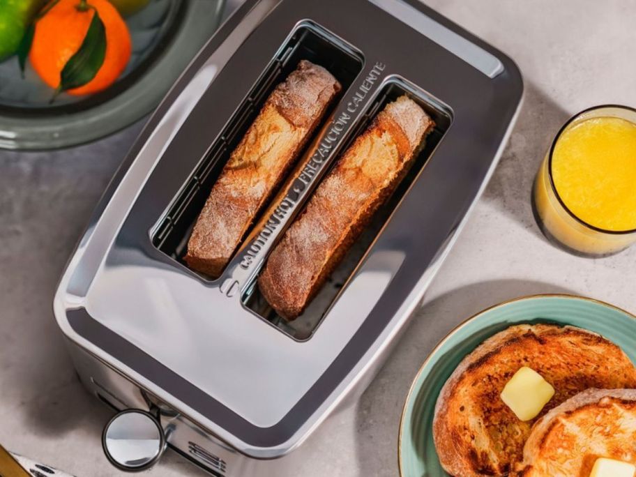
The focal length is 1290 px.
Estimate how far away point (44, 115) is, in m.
0.651
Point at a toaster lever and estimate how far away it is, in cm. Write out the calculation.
Location: (133, 440)
Edges: (104, 449), (163, 431)
Apparent span = sqrt((163 - 104)**2 + (449 - 431)**2) = 62 px
True span ~ 3.1 cm
Depth = focal length * true span / apparent span = 1290 * 3.1 / 62 = 64.5 cm
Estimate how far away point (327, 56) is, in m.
0.657
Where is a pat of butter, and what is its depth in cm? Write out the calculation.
Location: (526, 393)
Edges: (517, 416), (537, 372)
Apparent span = sqrt((537 - 517)**2 + (416 - 372)**2) = 48 px
True span ~ 2.5 cm
Depth = focal length * true span / apparent span = 1290 * 2.5 / 48 = 67.2 cm
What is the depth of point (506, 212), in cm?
73.8
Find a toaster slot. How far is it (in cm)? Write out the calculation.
Location: (375, 223)
Edges: (287, 334), (432, 97)
Apparent span = sqrt((432 - 287)**2 + (334 - 97)**2) = 278 px
True span ~ 14.1 cm
Depth = focal length * true span / apparent span = 1290 * 14.1 / 278 = 65.4 cm
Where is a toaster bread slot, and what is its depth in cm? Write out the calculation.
Location: (366, 229)
Edges: (272, 323), (427, 95)
Apparent span = sqrt((427 - 272)**2 + (323 - 95)**2) = 276 px
True span ~ 13.7 cm
Depth = focal length * true span / apparent span = 1290 * 13.7 / 276 = 64.0 cm
